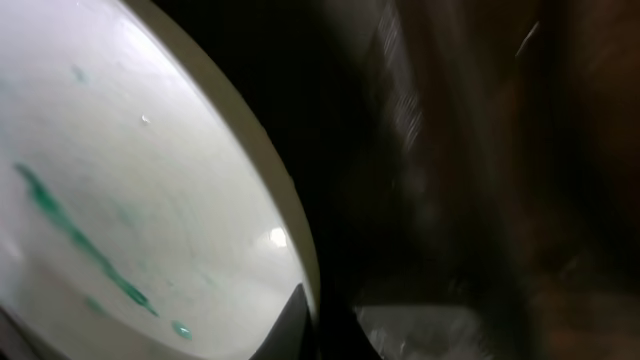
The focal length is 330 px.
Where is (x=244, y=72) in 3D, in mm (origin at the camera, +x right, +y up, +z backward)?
(-18, 26, -80)

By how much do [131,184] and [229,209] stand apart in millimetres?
35

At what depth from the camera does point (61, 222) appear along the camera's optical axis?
0.123 m

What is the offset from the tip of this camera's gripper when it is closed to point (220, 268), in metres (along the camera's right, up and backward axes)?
(-0.029, 0.007, -0.004)

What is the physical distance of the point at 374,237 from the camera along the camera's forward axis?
0.085 metres

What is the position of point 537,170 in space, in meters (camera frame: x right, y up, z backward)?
(0.043, 0.002, -0.063)

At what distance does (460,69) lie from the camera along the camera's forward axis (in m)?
0.061

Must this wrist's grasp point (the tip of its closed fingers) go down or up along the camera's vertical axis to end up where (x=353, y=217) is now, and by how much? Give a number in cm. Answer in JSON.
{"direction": "up", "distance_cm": 2.5}

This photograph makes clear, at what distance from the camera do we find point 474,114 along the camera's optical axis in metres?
0.063

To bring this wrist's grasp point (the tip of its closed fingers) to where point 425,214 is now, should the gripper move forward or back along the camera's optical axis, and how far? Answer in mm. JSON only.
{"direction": "back", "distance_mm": 19}

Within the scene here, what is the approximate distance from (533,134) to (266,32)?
0.059 m

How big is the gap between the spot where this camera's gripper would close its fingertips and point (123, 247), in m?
0.072

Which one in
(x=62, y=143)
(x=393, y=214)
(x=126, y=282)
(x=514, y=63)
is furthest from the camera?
(x=126, y=282)

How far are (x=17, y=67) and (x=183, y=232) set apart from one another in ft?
0.221

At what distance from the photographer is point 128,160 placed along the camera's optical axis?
0.306 ft

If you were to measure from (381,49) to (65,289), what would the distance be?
15.9cm

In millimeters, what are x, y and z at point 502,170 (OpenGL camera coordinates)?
(37, 2, -65)

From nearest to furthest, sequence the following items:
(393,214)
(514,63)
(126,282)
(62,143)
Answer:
1. (514,63)
2. (393,214)
3. (62,143)
4. (126,282)

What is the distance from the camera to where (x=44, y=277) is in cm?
13.8

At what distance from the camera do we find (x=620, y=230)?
6.1cm

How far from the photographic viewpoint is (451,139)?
0.219ft

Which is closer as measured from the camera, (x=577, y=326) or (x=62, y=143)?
(x=577, y=326)

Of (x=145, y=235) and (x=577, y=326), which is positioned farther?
(x=145, y=235)

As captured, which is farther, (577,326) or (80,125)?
(80,125)

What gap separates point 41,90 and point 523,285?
0.138 metres

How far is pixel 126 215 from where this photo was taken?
106mm

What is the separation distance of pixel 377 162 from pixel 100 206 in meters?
0.095
